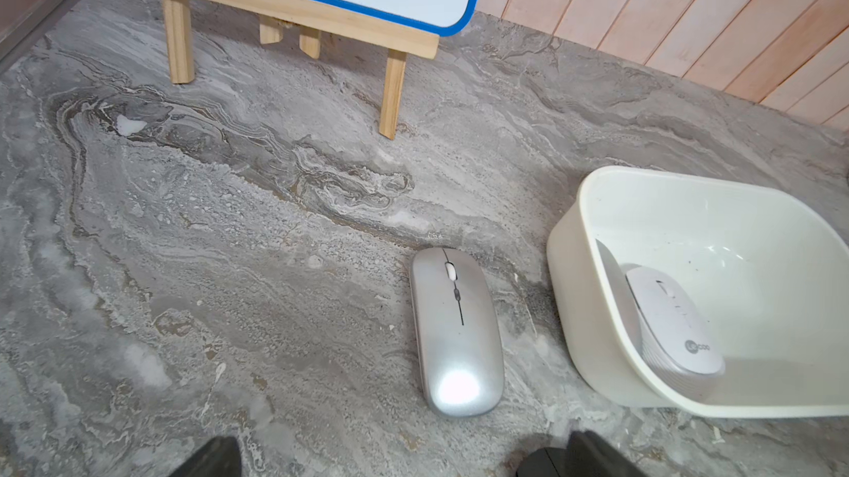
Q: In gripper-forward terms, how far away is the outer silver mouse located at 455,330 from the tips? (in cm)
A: That'd be 11.1 centimeters.
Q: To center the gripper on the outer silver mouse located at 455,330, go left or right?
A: Right, as far as I can tell.
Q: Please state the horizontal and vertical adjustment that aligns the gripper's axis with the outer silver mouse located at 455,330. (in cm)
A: You'd move 3.3 centimeters to the right and 5.4 centimeters down.
